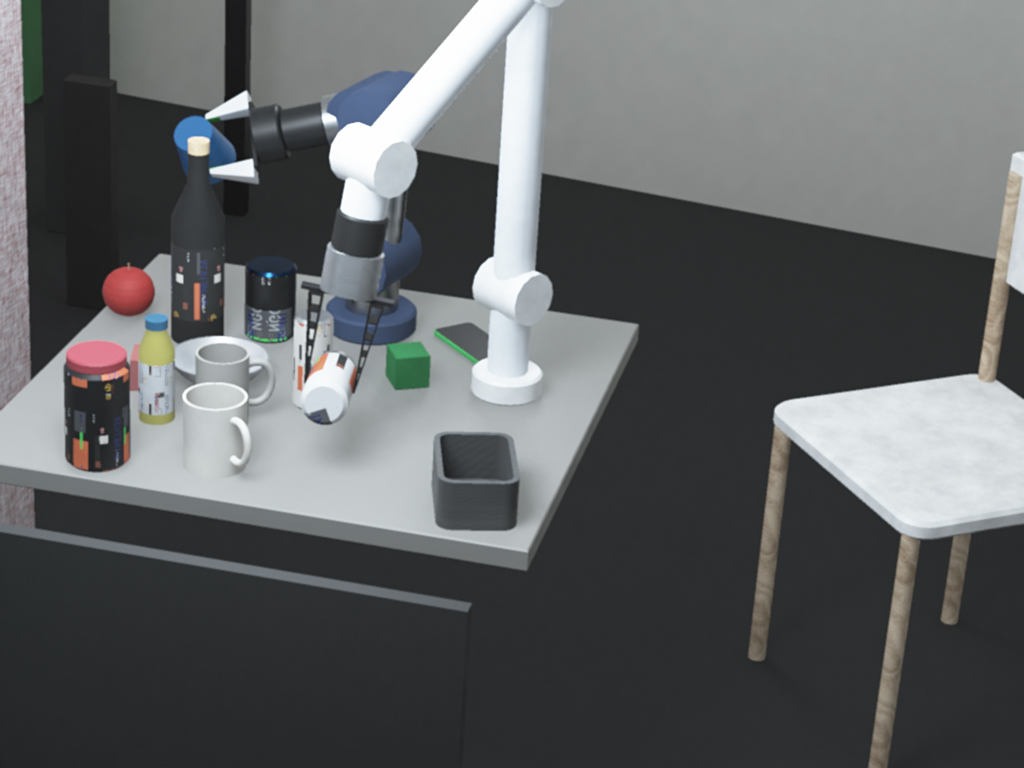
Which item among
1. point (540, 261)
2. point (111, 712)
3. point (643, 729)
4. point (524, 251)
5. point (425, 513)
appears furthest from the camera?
point (540, 261)

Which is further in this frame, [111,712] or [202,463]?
[202,463]

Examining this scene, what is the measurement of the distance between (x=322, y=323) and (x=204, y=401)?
0.684 ft

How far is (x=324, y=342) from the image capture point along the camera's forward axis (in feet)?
10.96

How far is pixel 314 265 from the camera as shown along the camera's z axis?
5.54 meters

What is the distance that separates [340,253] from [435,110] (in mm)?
217

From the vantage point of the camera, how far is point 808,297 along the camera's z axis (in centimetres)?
553.9

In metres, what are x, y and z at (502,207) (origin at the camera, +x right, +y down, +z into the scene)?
(-0.013, -0.239, 3.336)

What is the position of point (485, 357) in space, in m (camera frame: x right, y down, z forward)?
(-0.038, -0.038, 3.556)

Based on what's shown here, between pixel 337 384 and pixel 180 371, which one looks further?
pixel 180 371

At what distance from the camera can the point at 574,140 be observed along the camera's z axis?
610.4 centimetres

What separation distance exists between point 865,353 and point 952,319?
306mm

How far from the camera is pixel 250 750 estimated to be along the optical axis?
282.0 centimetres

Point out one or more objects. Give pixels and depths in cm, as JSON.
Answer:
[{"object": "block", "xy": [408, 365], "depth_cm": 344.5}]

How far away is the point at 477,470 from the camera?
321.6 centimetres

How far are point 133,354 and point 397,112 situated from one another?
0.57 metres

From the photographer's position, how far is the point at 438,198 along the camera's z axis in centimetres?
596.7

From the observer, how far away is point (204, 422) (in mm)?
3151
